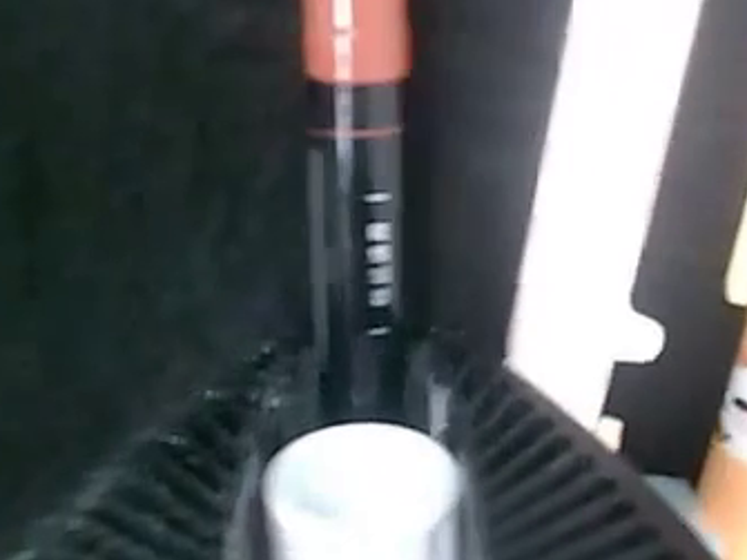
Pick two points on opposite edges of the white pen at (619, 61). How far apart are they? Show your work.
Real size ≈ 1.4 cm
Edges: (563, 52), (684, 73)
Apparent size = √((684 - 563)² + (73 - 52)²) = 123 px
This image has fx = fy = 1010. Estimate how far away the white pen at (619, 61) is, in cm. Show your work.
Depth = focal length × real size / apparent size = 1010 × 1.4 / 123 = 11.5 cm
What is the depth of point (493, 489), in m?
0.10
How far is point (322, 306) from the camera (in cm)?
11.5
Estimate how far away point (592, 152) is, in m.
0.12
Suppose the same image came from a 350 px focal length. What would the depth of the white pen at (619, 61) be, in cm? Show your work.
Depth = focal length × real size / apparent size = 350 × 1.4 / 123 = 4.0 cm
